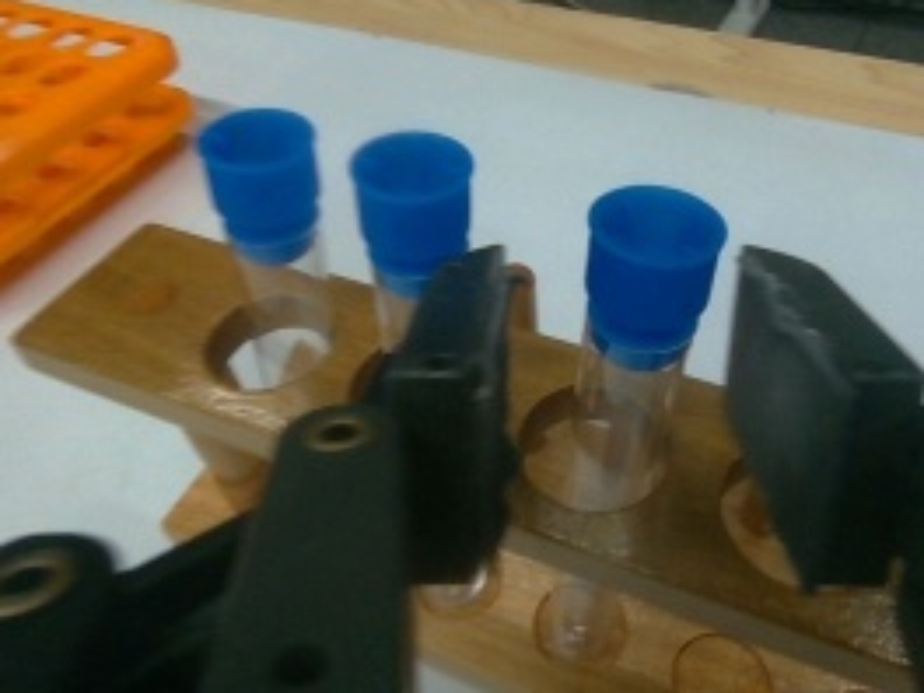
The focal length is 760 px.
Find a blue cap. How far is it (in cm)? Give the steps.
Position in the image: (253, 145)
Endpoints: (257, 110), (257, 260)
Size in the image = 260 − 110 = 150 px
Physical size ≈ 2.2 cm
Depth = focal length × physical size / size in the image = 760 × 2.2 / 150 = 11.1 cm
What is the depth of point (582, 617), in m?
0.151
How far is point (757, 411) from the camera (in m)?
0.085
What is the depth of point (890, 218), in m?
0.272
